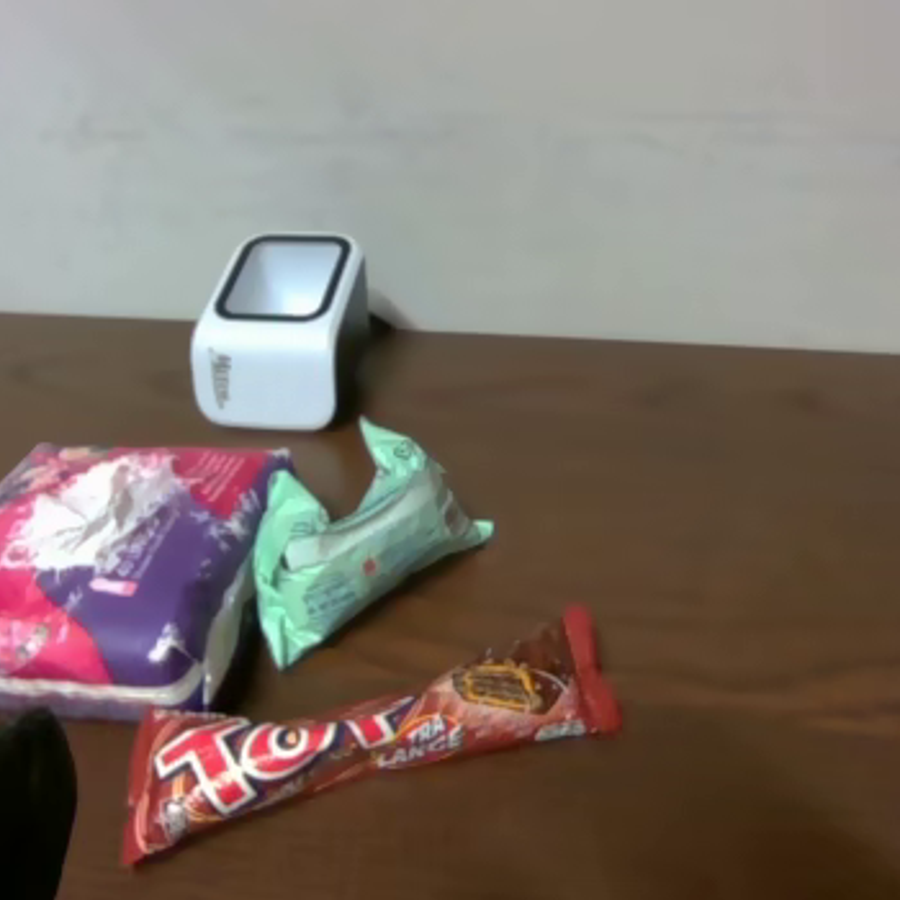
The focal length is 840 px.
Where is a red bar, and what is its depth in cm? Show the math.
Location: (363, 734)
Endpoints: (129, 794), (598, 664)
Size in the image = sqrt((598 - 129)**2 + (794 - 664)**2) = 487 px
True size ~ 16.8 cm
Distance = focal length * true size / size in the image = 840 * 16.8 / 487 = 29.0 cm
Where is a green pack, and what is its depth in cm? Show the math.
Location: (353, 546)
Endpoints: (254, 588), (441, 470)
Size in the image = sqrt((441 - 254)**2 + (588 - 470)**2) = 221 px
True size ~ 9.1 cm
Distance = focal length * true size / size in the image = 840 * 9.1 / 221 = 34.6 cm
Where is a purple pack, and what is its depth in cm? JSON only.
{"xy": [70, 579], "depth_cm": 29.4}
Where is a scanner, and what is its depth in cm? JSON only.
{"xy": [279, 327], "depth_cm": 47.5}
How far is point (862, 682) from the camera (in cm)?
31.6
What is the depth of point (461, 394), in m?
0.53
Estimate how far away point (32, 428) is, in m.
0.51
